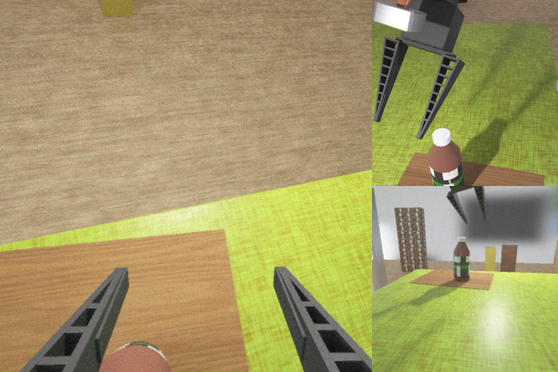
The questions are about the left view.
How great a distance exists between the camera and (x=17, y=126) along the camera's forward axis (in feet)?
4.067

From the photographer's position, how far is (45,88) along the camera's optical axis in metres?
1.324

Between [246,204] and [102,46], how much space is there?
131.8cm

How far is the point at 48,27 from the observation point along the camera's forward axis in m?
1.463

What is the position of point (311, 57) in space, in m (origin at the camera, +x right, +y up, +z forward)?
(0.652, 0.661, 1.582)

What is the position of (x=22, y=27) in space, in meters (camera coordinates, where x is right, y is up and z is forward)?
(-0.715, 0.701, 1.445)

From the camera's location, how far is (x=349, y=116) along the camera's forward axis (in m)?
1.448

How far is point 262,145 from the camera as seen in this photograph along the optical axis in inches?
52.16

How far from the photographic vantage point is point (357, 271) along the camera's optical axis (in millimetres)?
372

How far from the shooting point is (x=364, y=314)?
351mm

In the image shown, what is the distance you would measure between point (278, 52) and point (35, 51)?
3.712ft

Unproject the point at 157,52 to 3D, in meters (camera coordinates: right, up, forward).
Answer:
(-0.128, 0.621, 1.476)

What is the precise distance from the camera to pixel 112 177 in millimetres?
1192

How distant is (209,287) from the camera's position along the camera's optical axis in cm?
34.6
